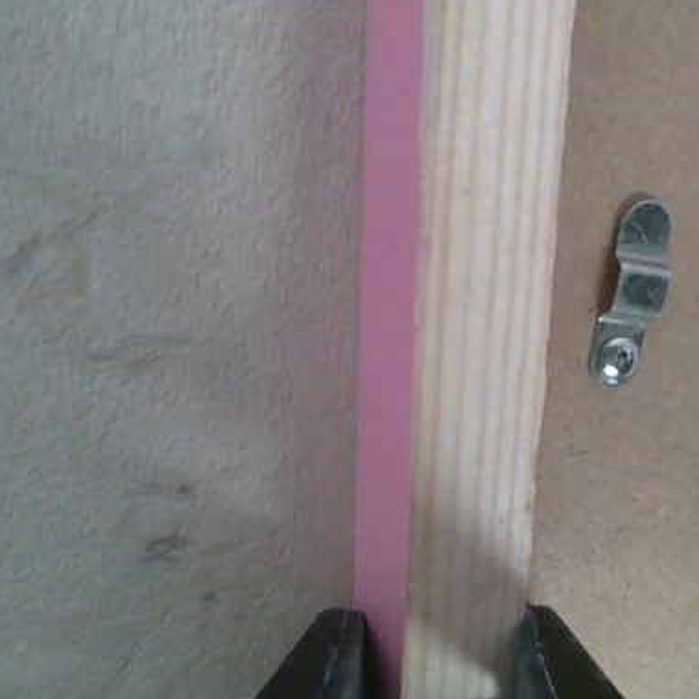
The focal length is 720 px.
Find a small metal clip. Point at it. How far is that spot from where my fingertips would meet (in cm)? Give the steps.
Where the fingertips would meet: pixel (438, 648), depth ~ 9.5 cm
Small metal clip: pixel (644, 229), depth ~ 8.9 cm
Forward = object depth - fingertip depth = 8.9 - 9.5 = -0.6 cm
Right of the fingertips ~ 2.6 cm
Down from the fingertips ~ -5.4 cm
Total distance = sqrt(forward**2 + right**2 + down**2) = sqrt((-0.6)**2 + 2.6**2 + (-5.4)**2) = 6.0 cm
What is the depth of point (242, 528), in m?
0.089
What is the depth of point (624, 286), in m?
0.092
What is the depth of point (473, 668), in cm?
7.9
